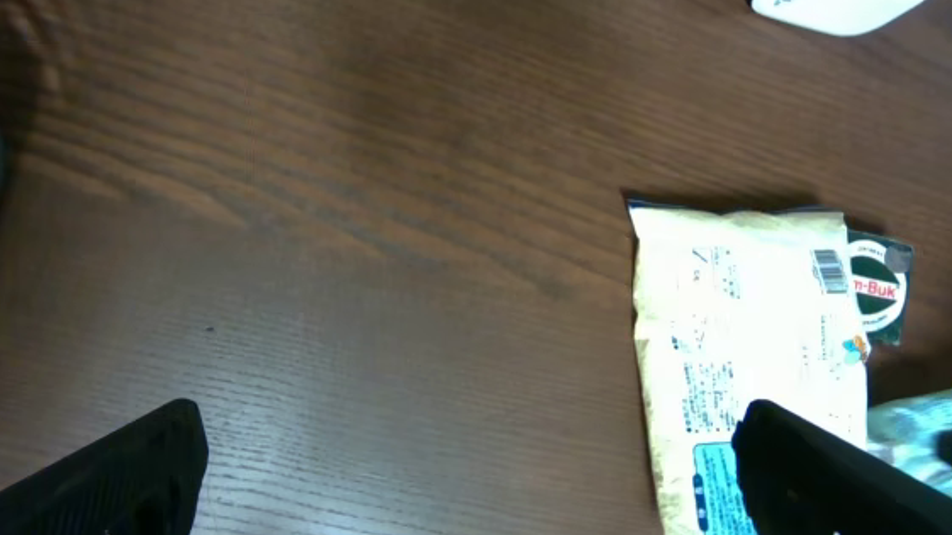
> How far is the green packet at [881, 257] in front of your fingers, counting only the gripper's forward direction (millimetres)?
221 mm
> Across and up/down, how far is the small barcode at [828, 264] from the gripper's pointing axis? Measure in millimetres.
Right: 198 mm, down: 71 mm
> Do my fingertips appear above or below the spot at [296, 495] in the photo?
Above
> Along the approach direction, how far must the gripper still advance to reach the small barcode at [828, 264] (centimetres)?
19.1 cm
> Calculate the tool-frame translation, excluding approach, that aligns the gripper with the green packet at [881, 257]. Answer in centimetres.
Right: 25.1 cm, down: 8.3 cm
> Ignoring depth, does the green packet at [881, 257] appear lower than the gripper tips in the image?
No
